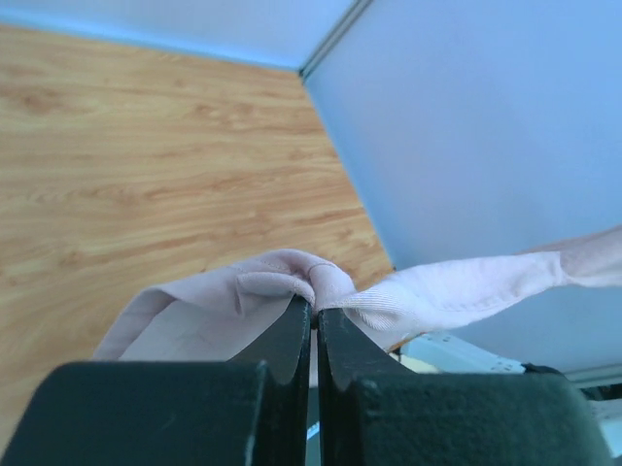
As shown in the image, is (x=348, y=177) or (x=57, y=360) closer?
(x=57, y=360)

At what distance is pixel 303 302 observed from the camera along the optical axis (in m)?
0.116

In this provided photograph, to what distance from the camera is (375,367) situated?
1.30 inches

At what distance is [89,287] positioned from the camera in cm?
54.3

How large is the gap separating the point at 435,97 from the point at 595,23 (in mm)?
320

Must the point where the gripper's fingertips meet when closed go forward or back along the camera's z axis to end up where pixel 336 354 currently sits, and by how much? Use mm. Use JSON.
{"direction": "back", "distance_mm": 71}

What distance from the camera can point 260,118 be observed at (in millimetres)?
924

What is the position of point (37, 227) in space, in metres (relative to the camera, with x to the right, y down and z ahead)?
(-0.399, -0.012, 0.533)

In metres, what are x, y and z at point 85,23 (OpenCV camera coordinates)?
(-0.444, -0.405, 0.715)

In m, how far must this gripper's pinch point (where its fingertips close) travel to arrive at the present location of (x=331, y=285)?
0.019

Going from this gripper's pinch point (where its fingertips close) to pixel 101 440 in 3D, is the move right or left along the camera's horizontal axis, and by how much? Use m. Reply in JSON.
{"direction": "left", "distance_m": 0.016}

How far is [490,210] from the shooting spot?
87.1 cm

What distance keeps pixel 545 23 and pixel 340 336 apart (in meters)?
0.893

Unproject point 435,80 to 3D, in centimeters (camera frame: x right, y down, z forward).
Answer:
(28.2, -37.3, 90.1)

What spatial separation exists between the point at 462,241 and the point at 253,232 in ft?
1.687

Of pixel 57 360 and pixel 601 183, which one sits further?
pixel 601 183

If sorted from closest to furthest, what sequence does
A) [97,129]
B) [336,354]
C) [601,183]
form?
1. [336,354]
2. [97,129]
3. [601,183]

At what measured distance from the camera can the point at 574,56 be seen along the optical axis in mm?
709

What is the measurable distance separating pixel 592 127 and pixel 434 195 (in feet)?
1.146

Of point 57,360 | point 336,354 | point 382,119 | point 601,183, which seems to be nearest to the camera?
point 336,354

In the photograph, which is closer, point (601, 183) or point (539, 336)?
point (601, 183)

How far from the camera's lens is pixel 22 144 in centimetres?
56.7

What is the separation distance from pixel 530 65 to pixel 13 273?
96.1cm

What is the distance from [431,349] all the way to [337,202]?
45.5 centimetres

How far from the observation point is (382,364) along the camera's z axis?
0.033 meters

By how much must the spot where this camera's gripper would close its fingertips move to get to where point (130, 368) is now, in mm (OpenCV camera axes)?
(-15, -9, -116)

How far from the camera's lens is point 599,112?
70.0 centimetres
